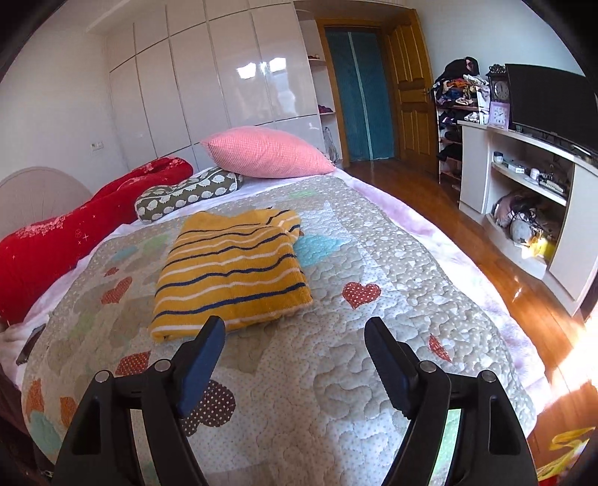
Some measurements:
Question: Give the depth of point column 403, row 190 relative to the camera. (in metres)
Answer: 1.932 metres

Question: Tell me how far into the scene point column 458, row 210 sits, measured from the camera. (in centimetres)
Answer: 144.8 centimetres

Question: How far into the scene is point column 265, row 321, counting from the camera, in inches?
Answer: 10.2 inches

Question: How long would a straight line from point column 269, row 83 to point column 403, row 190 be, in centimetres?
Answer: 165.3 centimetres

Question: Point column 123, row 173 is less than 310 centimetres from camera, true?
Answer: yes

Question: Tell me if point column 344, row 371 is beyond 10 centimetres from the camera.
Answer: yes

